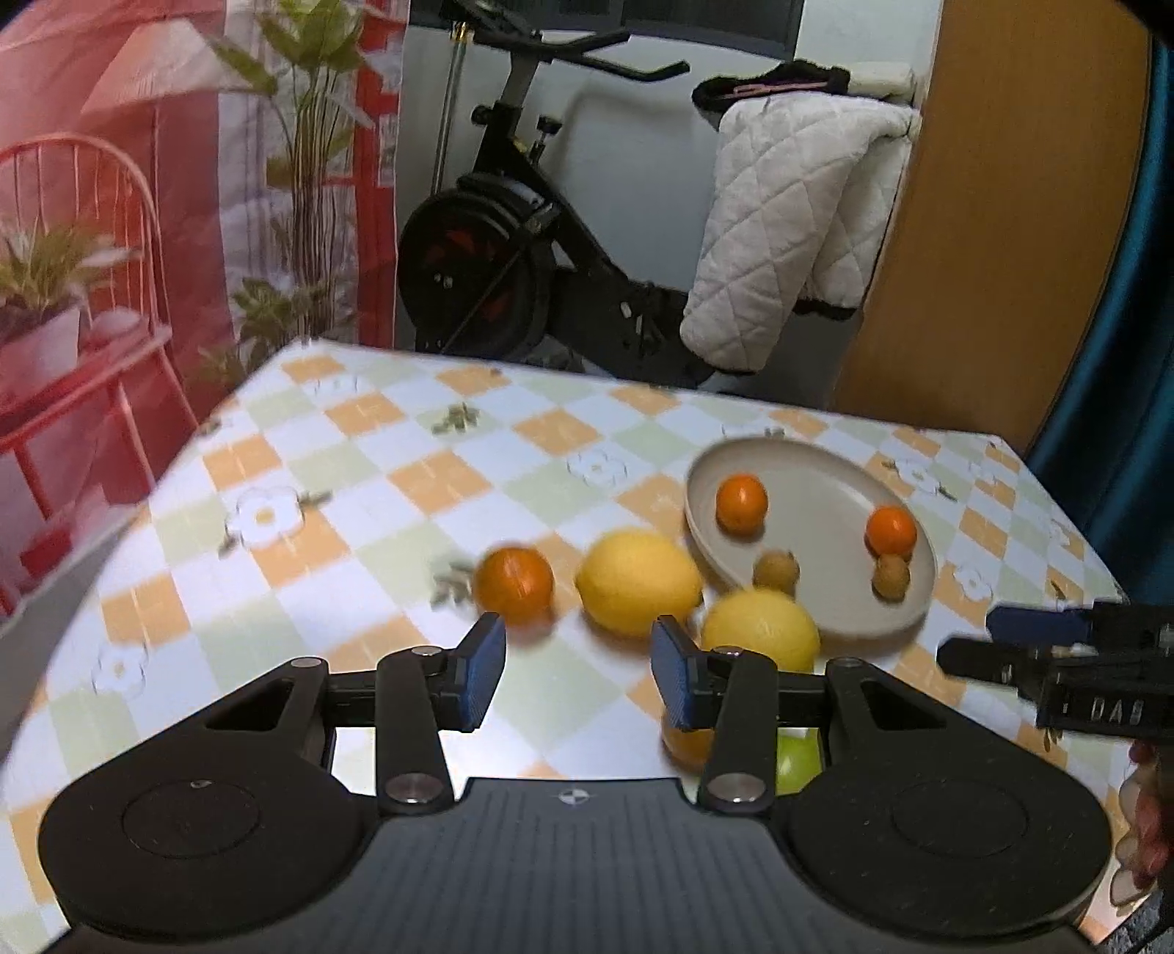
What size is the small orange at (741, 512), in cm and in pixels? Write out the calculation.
Physical span ≈ 4.0 cm
Edges: (741, 474), (741, 535)
Apparent span = 535 - 474 = 61 px
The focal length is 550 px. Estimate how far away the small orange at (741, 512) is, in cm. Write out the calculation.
Depth = focal length * physical span / apparent span = 550 * 4.0 / 61 = 36.1 cm
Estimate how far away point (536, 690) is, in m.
0.26
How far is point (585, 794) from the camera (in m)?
0.06
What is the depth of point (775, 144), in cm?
68.3
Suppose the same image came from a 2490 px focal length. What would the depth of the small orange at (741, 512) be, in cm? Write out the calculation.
Depth = focal length * physical span / apparent span = 2490 * 4.0 / 61 = 163.3 cm
